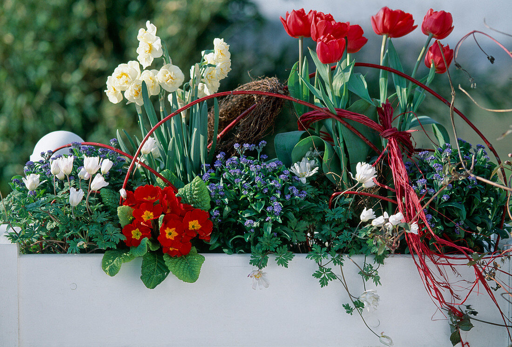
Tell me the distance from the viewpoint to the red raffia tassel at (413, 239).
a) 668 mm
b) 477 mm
a
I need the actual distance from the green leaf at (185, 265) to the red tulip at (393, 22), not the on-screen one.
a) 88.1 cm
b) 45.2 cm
b
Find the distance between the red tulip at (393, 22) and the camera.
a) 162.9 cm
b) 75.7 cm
b
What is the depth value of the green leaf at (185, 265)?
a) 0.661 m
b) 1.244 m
a
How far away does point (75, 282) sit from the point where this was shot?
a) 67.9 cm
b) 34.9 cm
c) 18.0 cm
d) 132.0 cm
a
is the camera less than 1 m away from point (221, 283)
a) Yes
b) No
a
